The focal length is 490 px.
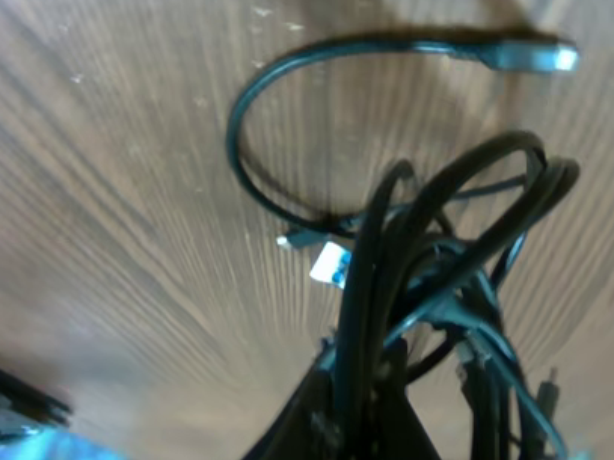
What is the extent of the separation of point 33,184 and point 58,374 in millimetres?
298

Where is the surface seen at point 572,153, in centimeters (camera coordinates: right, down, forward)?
(11.3, -3.3, 19.6)

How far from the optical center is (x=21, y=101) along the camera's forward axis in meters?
0.190

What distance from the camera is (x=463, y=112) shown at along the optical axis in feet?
0.592

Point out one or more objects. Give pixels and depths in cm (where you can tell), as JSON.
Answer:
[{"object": "wooden tabletop", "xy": [58, 177], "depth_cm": 22.6}, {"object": "tangled black cables", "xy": [405, 252]}]

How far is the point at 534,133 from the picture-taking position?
187 mm

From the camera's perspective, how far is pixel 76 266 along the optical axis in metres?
0.294

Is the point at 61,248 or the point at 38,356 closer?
the point at 61,248

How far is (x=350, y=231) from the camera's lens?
0.818 ft

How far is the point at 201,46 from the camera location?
0.539ft

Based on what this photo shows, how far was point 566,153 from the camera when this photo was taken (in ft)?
0.644

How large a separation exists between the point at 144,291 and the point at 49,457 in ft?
2.626

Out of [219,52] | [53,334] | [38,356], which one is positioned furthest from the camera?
[38,356]

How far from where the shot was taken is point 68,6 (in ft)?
0.512

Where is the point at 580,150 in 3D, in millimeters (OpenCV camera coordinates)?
(115, -34, 194)

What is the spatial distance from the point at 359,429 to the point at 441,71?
5.13 inches

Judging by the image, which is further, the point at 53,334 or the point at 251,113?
the point at 53,334

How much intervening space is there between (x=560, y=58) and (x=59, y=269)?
0.280 metres
